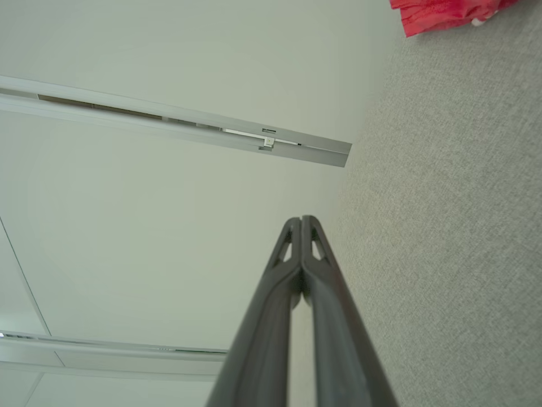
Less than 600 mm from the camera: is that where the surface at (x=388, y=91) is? Yes.
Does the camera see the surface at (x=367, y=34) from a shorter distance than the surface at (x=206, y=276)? Yes.
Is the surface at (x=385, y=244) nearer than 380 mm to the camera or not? Yes.
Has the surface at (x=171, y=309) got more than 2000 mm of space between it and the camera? No.
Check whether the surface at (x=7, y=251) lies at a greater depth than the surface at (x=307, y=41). Yes.
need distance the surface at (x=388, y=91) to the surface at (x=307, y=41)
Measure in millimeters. 388 mm.
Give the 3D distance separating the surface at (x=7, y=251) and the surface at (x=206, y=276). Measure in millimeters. 675 mm.
